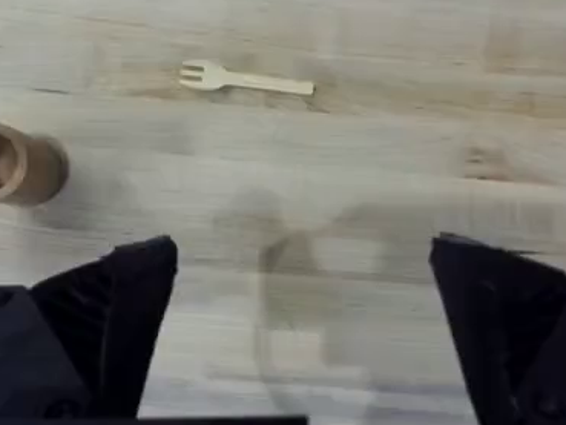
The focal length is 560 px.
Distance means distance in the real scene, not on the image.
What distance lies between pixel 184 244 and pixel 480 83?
28.6cm

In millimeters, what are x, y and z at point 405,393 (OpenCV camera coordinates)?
(102, 150, 461)

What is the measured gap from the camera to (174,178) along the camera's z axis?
0.475 meters

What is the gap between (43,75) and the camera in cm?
48.1

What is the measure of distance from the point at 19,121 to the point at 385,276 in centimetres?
33.5

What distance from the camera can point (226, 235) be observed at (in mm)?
471

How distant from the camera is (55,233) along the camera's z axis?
47.4 centimetres

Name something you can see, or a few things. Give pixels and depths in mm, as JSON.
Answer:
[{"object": "fork", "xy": [244, 82], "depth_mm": 472}, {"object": "container", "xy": [6, 163], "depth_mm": 451}]

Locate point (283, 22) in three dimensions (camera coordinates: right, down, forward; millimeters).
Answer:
(0, -163, 480)

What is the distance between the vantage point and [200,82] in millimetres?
474

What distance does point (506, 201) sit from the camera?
0.468 metres

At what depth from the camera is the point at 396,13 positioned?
0.479 meters

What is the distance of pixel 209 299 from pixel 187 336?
0.035 metres

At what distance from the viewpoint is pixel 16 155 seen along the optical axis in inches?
17.46

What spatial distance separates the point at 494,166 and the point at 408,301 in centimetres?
13.6
